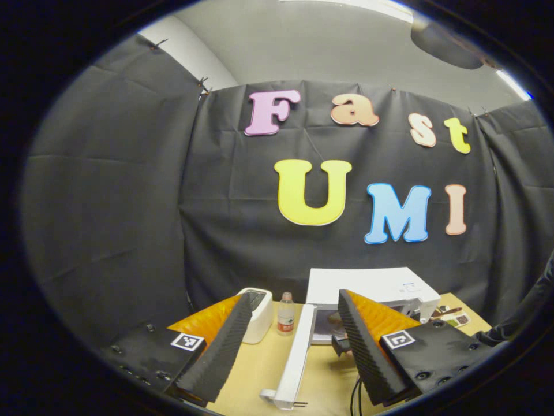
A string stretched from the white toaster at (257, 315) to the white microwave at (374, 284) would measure 0.41 meters.
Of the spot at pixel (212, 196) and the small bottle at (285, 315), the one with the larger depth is the spot at pixel (212, 196).
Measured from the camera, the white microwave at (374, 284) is 0.52 meters away.
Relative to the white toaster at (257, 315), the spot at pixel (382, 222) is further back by 0.25 meters.
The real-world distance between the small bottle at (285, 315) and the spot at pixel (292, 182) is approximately 0.61 meters.
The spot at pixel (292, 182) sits 0.81 meters from the camera.
